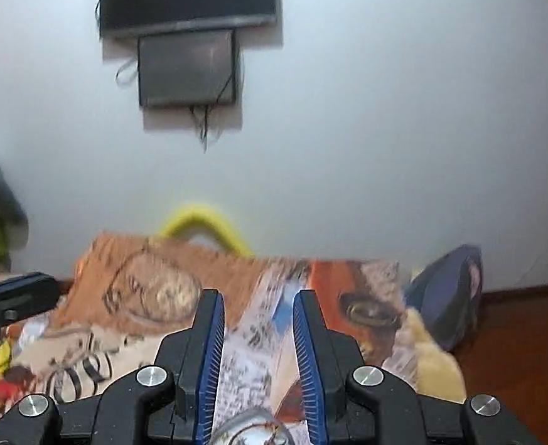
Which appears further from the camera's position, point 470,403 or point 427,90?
point 427,90

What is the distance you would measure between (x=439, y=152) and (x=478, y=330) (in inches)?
32.53

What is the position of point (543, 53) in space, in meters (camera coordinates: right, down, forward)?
(1.285, -0.773, 1.370)

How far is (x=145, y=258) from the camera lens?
0.84 m

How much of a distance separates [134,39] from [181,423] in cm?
165.7

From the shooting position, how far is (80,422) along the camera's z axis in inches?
2.62

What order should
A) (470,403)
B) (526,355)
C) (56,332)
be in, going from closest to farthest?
(470,403)
(56,332)
(526,355)

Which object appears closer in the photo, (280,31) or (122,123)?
(280,31)

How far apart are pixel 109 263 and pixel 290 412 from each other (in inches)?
21.94

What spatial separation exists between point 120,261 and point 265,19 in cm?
104.1

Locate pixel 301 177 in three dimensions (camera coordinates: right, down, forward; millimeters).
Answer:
(113, -181, 1574)

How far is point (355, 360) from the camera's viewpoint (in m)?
0.09

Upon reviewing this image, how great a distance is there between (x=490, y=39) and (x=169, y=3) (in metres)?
1.36

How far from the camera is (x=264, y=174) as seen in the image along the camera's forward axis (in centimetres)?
157.3

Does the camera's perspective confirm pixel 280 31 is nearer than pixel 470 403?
No

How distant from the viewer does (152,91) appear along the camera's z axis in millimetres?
1405

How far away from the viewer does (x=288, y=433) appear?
41.0 cm

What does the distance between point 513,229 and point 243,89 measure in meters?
1.41

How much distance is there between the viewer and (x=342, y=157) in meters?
1.54

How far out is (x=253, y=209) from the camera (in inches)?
63.74

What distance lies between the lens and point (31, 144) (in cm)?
153.8

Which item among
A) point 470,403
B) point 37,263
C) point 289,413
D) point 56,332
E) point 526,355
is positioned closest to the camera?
point 470,403

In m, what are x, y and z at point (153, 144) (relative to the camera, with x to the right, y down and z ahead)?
(-0.501, -0.323, 1.543)
